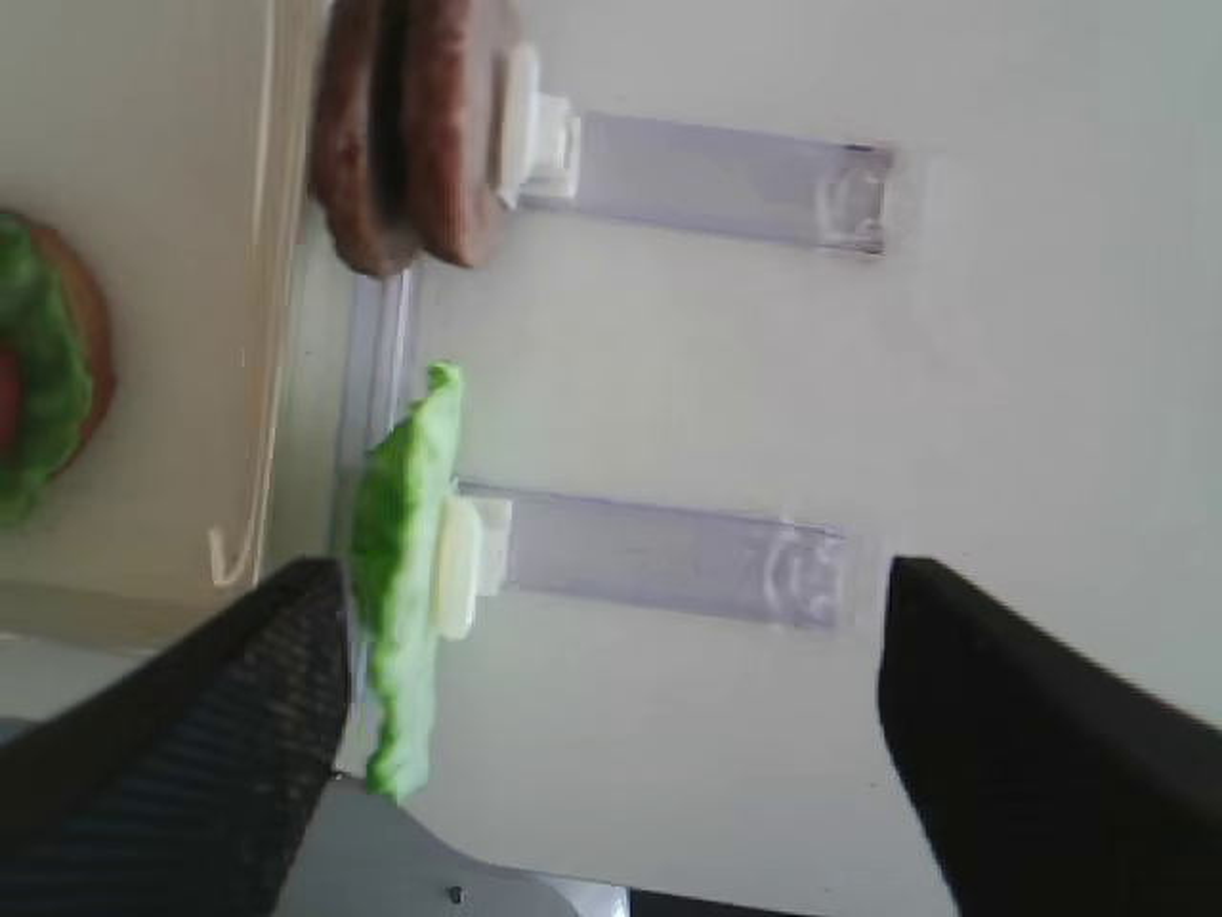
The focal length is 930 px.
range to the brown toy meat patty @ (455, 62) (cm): 21.0
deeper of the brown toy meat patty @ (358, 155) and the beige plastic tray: beige plastic tray
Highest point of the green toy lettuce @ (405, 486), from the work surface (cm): 10.5
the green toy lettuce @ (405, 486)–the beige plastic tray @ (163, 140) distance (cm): 16.9
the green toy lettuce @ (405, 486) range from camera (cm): 21.6
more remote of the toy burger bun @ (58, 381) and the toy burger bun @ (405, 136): toy burger bun @ (58, 381)
